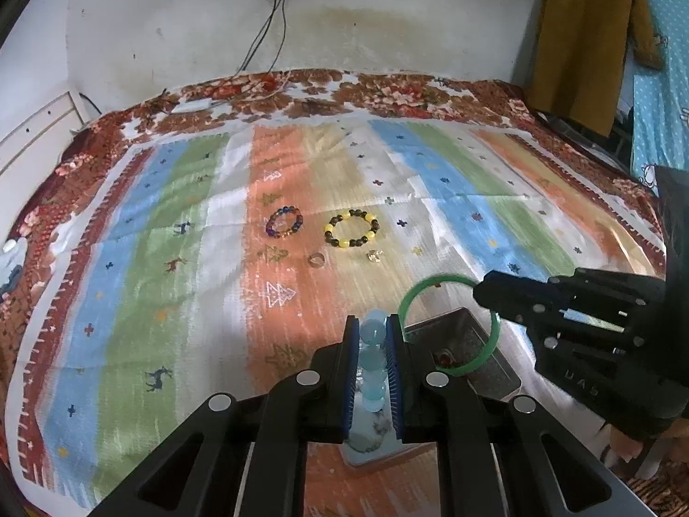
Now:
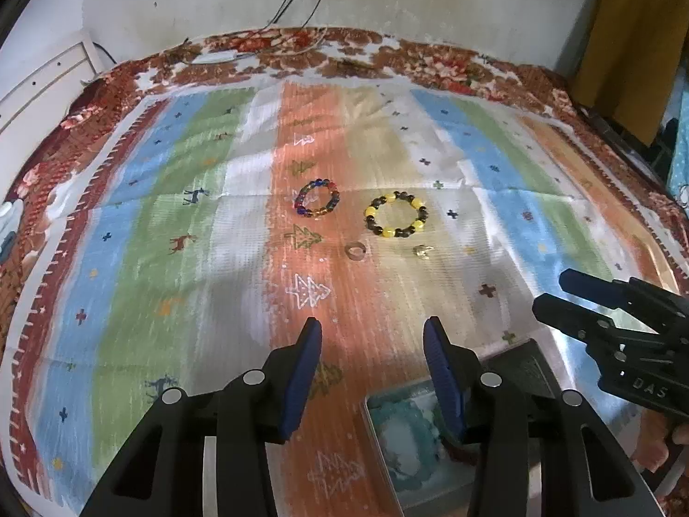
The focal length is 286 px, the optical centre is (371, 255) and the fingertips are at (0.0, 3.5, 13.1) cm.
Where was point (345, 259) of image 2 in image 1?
[308, 267]
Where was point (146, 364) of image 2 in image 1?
[147, 359]
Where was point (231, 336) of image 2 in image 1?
[216, 331]
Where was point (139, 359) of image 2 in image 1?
[140, 356]
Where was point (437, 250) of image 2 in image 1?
[388, 254]
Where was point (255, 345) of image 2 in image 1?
[235, 337]
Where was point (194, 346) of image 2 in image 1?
[186, 341]
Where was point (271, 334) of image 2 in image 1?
[247, 327]
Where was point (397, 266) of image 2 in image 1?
[352, 270]
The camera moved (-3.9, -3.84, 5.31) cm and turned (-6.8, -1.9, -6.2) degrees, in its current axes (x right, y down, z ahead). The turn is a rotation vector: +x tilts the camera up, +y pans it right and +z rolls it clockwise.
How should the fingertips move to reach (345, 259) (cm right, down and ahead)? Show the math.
Same point in image 1: (308, 267)
Lens distortion: small
Corrected for the turn = (308, 267) rotated by (6.8, 1.9, 6.2) degrees = (319, 227)
Disparity in y = 227 - 259 = -32 px
Pixels from centre = 227 - 255 = -28 px
Depth = (focal length * move down - pixels from centre * move ahead) / disparity = (286 * (-3.84) - (-28) * 5.31) / (-32) = (-1098.24 - (-148.68)) / (-32) = -949.56 / (-32) = 29.7 cm
Right of the camera = (x - centre x) * depth / focal length = (345 - 371) * 29.7 / 286 = -2.7 cm
Down from the camera = (y - centre y) * depth / focal length = (259 - 255) * 29.7 / 286 = 0.4 cm
From the fingertips = (right, down, depth) - fingertips = (-2.7, 0.4, 29.7) - (0.0, 3.5, 13.1) = (-2.7, -3.1, 16.6) cm
Between the fingers? no
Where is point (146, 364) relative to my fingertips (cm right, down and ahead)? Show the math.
Same point in image 1: (147, 359)
Lens distortion: too large to triangulate
Depth ~ 18.0 cm
Right of the camera ~ -19.9 cm
Down from the camera ~ 9.6 cm
From the fingertips = (right, down, depth) - fingertips = (-19.9, 9.6, 18.0) - (0.0, 3.5, 13.1) = (-19.9, 6.1, 4.9) cm
Between the fingers? no
